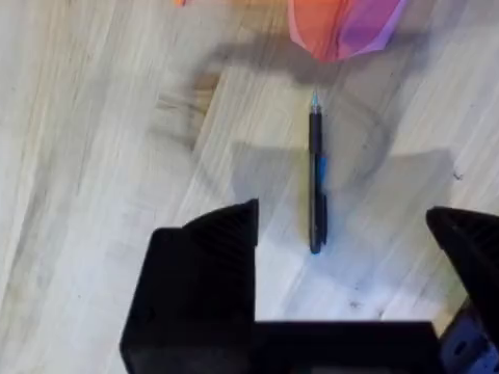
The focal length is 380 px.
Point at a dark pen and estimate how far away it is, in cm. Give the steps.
Pixel: (317, 160)
Edges: (318, 97), (318, 252)
Span in pixels = 252 - 97 = 155 px
Physical span ~ 13.9 cm
Distance = focal length * physical span / span in pixels = 380 * 13.9 / 155 = 34.1 cm
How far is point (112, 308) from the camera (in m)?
0.40
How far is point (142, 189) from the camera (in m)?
0.36
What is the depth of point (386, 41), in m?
0.30
